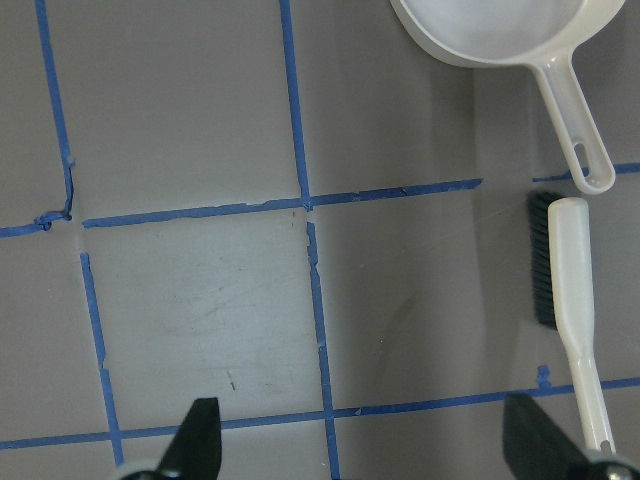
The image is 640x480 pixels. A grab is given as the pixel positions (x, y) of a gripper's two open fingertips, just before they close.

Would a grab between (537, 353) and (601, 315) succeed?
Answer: Yes

